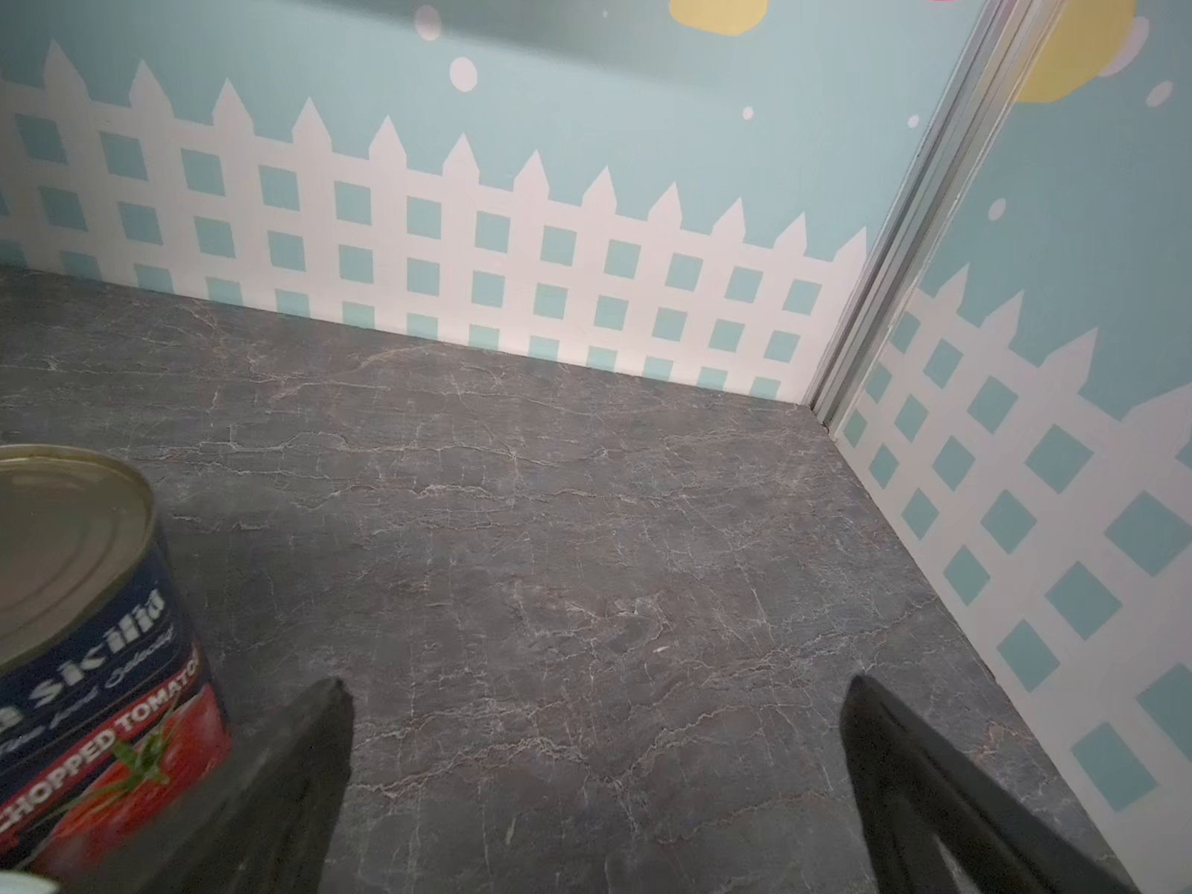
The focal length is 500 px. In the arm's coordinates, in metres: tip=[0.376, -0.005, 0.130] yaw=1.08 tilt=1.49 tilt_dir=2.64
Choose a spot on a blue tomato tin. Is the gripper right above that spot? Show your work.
Blue tomato tin: pixel (48, 619)
Where the gripper would land: below the image
Gap right in the image ≈ -0.113 m
Gap up in the image ≈ 0.016 m
Image right, in the arm's axes = (cos(yaw), sin(yaw)) = (cos(1.08), sin(1.08)) = (0.471, 0.882)
Image up, in the arm's axes = (-sin(yaw), cos(yaw)) = (-0.882, 0.471)
Move = gap right × image right + gap up × image up = -0.113 × (0.471, 0.882) + 0.016 × (-0.882, 0.471) = (-0.067, -0.092) m
New position = tip + move = (0.376, -0.005) + (-0.067, -0.092) = (0.309, -0.097) m
Distance to move = √((-0.067)² + (-0.092)²) = 0.114 m
Lined up (within 0.02 m)? 0.114 ≥ 0.02, so no
